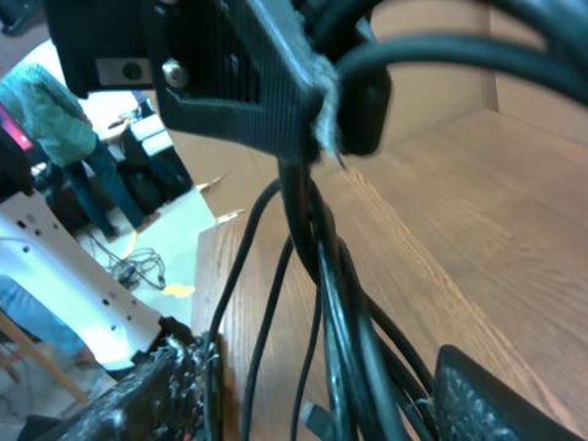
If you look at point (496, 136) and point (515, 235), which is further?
point (496, 136)

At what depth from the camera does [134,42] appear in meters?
0.126

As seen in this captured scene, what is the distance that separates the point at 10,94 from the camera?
2.607 metres

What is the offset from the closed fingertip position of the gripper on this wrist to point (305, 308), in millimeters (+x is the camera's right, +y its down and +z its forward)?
(14, 106, 545)

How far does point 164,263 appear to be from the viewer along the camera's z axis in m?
2.663

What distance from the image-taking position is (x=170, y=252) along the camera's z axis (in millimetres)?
2769

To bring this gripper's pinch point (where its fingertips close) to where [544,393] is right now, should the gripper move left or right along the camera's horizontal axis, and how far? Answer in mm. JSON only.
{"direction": "right", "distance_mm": 252}

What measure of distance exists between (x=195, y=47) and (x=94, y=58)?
0.135 feet

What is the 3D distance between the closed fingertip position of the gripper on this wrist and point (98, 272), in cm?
38.5

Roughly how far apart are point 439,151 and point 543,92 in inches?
9.33

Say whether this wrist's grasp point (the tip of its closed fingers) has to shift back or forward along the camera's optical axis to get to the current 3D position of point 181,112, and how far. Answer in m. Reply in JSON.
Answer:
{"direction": "forward", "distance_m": 0.019}

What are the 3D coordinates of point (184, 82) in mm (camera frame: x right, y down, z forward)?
(-30, -38, 111)

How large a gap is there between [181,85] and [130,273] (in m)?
2.846

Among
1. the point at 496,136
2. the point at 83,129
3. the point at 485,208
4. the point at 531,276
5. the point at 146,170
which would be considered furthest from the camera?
the point at 146,170

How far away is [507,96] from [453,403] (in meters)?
1.002

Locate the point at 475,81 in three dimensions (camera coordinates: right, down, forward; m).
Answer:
(0.457, -0.349, 0.963)

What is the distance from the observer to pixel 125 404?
0.215ft

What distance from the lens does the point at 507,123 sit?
887 mm

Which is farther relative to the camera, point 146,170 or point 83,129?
point 146,170

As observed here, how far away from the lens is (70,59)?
0.405ft

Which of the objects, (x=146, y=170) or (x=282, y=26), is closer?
(x=282, y=26)

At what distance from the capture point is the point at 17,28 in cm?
21.8

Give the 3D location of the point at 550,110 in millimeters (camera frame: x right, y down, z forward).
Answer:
(523, -224, 771)

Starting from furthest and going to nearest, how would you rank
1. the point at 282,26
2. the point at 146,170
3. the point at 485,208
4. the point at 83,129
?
the point at 146,170
the point at 83,129
the point at 485,208
the point at 282,26

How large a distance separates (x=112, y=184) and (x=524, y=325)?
318.7 cm

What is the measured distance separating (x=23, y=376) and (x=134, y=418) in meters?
2.401

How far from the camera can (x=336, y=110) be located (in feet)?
0.211
